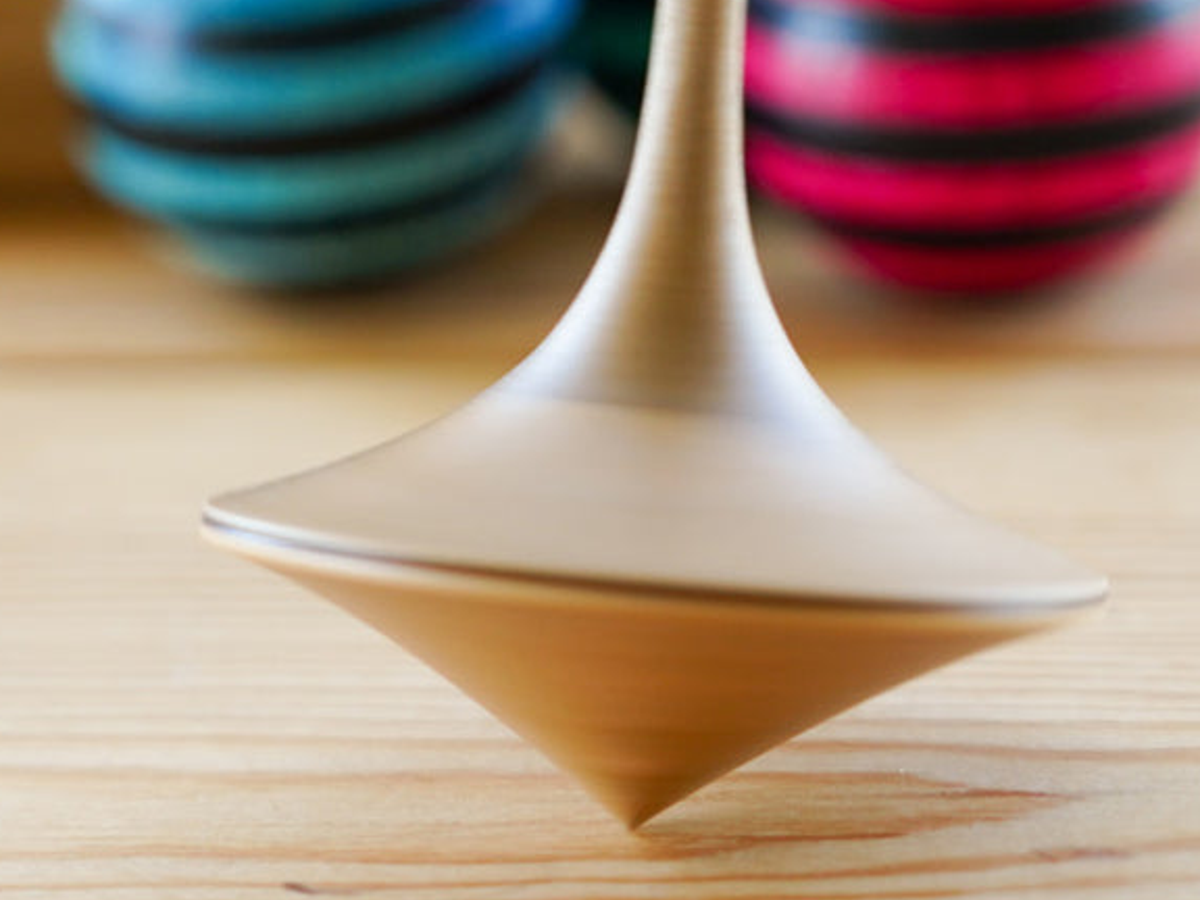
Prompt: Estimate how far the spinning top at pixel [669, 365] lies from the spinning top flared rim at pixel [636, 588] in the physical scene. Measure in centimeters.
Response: 1.8 cm

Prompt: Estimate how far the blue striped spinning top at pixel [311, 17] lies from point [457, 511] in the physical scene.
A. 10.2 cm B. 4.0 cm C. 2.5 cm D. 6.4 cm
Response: D. 6.4 cm

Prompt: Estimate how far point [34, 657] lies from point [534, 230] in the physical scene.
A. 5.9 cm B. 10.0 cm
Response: A. 5.9 cm

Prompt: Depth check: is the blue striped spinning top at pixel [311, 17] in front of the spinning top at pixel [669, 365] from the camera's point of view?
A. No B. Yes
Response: A. No

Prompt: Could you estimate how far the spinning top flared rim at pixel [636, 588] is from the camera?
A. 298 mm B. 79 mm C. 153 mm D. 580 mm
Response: C. 153 mm

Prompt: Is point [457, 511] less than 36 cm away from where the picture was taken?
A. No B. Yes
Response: B. Yes

